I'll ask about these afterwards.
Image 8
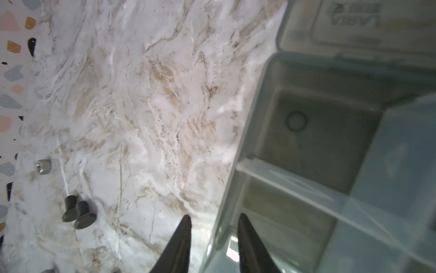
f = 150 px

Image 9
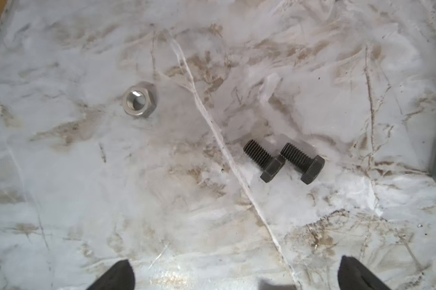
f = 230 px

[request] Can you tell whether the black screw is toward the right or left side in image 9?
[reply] right
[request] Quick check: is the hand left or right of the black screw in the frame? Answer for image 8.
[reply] right
